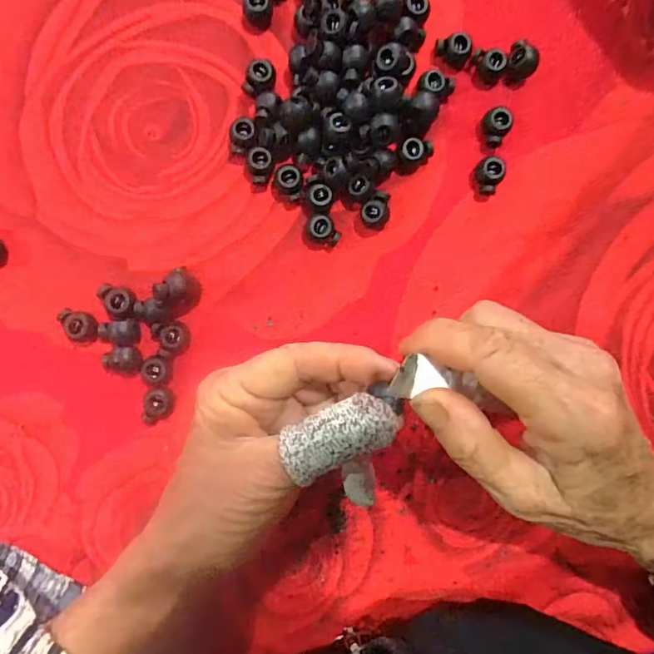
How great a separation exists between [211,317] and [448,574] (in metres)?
0.186

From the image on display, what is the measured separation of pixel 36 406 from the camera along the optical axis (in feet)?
0.803

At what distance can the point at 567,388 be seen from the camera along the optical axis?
16.0cm

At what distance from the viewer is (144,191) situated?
247mm

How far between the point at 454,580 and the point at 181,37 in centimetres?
32.2

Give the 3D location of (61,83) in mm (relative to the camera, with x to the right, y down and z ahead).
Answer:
(-137, -126, 243)

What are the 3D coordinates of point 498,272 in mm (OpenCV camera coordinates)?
(94, -30, 256)

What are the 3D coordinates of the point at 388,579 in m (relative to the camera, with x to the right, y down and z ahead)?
(0.033, 0.135, 0.250)

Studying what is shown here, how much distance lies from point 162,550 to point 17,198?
0.624 feet

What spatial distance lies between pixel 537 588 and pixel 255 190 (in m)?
0.262

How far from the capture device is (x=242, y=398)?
0.198 m

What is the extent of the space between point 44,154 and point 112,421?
5.65 inches

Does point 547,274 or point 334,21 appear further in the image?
point 547,274

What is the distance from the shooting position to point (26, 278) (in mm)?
244

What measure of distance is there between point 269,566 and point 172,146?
9.03 inches

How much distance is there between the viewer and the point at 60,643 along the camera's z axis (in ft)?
0.645

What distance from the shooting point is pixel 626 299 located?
0.261 meters

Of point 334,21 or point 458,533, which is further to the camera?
point 458,533

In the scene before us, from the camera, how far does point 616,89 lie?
260 millimetres

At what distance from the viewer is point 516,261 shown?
257 mm
